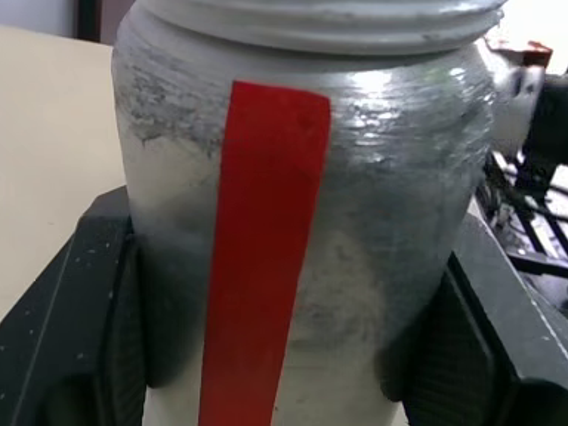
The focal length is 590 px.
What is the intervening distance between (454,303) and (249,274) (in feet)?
0.081

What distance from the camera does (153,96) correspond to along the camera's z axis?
0.194 feet

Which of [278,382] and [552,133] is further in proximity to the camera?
[552,133]

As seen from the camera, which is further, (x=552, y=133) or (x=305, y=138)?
(x=552, y=133)

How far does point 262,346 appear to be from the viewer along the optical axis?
0.067 m

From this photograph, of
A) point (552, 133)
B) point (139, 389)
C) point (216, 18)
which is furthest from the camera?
point (552, 133)

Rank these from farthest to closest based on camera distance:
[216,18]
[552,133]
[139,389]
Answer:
1. [552,133]
2. [139,389]
3. [216,18]

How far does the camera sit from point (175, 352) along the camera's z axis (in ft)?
0.239

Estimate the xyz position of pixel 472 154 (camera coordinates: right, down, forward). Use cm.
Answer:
(2.0, -0.6, 6.4)

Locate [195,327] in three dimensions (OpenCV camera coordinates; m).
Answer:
(-0.010, 0.013, 0.069)

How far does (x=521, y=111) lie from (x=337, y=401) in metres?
0.318

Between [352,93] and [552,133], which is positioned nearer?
[352,93]

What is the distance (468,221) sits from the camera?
3.17 inches

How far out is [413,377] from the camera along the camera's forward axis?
0.082m

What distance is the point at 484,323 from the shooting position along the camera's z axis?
0.066 m

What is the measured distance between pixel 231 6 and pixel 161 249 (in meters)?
0.029

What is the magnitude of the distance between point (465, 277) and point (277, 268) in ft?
0.078

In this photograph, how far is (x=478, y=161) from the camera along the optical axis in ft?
0.215

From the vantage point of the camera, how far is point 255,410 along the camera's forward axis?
73mm

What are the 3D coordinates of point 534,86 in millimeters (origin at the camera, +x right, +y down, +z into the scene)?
(145, -74, 349)

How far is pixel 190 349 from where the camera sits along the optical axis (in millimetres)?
71

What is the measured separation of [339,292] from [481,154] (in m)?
0.022
